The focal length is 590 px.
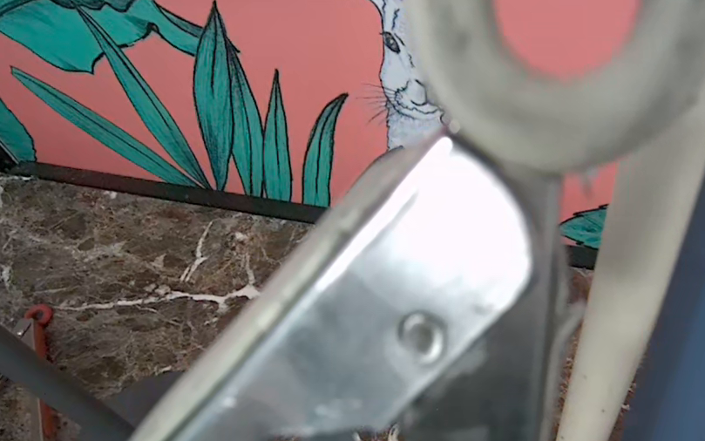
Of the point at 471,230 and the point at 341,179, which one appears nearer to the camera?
the point at 471,230

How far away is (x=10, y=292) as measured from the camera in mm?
638

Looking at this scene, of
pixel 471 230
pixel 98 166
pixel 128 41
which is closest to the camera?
pixel 471 230

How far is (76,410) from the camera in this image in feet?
1.340

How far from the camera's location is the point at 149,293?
1.960ft

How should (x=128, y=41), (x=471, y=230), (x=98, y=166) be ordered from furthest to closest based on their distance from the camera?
(x=98, y=166) → (x=128, y=41) → (x=471, y=230)

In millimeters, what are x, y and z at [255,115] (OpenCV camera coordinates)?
(-83, -86, 598)

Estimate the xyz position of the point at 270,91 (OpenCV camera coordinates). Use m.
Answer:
(-0.066, -0.102, 0.570)

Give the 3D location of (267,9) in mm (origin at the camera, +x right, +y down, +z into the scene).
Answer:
(-60, -148, 511)

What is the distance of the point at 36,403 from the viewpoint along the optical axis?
1.795 feet

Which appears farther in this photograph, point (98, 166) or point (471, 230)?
point (98, 166)

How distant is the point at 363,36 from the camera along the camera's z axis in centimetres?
49.4

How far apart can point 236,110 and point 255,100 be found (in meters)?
0.026

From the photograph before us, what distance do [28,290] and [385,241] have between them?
0.661 metres

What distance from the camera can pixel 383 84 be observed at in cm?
51.7

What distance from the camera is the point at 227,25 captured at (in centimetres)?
53.9

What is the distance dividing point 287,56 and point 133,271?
24.9cm

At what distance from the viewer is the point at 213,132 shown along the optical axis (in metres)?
0.635

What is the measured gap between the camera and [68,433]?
518 mm

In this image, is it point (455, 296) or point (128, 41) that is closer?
point (455, 296)

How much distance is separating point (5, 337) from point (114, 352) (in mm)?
206
